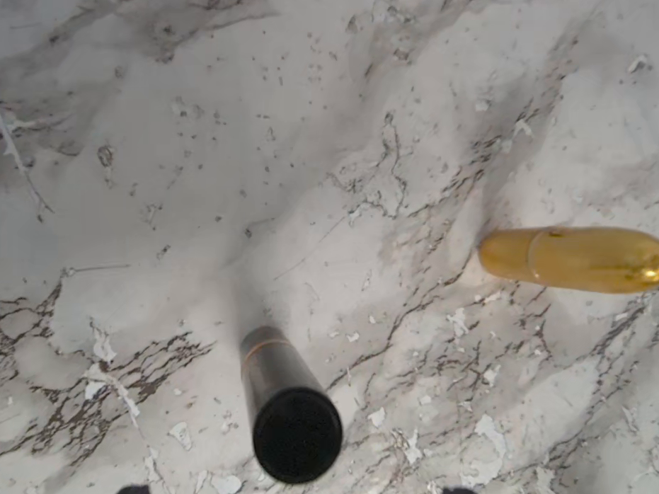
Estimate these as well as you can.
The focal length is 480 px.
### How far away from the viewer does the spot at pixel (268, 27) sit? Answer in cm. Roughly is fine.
18 cm.

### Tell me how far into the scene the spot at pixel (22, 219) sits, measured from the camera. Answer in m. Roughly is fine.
0.16 m.

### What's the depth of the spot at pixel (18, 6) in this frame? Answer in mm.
155 mm.

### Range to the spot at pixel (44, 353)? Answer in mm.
161 mm.

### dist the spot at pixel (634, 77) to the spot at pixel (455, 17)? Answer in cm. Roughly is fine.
8 cm.

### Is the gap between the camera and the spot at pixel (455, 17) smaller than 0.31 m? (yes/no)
Yes.

